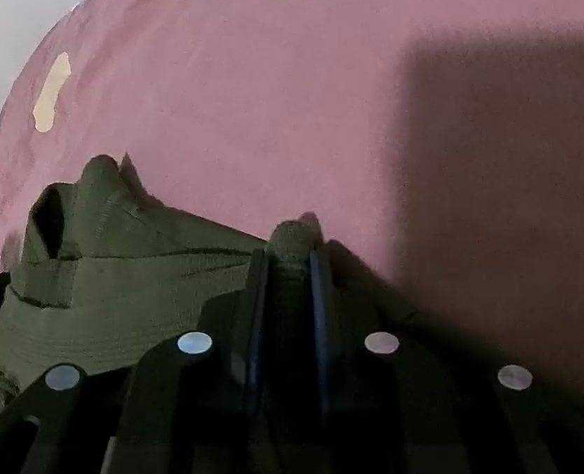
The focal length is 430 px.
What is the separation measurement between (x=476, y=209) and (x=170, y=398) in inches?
3.10

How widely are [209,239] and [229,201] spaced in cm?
1.6

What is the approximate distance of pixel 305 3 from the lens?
15.9 cm

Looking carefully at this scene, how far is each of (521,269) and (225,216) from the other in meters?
0.105

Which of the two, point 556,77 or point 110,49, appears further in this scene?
point 110,49

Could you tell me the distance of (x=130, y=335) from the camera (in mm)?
163

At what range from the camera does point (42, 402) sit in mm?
62

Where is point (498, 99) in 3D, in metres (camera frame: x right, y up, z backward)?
(0.053, 0.033, -0.098)

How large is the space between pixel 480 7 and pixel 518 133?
0.042 m

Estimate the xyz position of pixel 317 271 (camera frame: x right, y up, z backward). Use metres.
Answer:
(0.006, -0.009, -0.106)

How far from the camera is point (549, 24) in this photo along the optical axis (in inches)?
3.49

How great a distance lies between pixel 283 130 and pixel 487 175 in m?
0.076

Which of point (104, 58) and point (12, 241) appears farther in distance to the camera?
point (12, 241)

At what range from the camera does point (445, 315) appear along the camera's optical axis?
99mm

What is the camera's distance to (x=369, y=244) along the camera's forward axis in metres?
0.116

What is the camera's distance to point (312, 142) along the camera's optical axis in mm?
138

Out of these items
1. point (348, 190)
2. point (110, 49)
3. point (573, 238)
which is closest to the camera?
point (573, 238)

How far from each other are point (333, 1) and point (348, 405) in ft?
0.467

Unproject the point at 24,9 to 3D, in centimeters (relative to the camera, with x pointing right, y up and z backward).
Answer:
(-60.7, 47.8, -73.5)

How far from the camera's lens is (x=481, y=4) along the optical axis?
104 mm

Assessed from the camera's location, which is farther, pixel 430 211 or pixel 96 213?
pixel 96 213

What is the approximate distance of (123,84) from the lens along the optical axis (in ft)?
0.893

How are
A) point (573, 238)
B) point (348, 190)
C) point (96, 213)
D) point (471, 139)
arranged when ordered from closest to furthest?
point (573, 238) → point (471, 139) → point (348, 190) → point (96, 213)
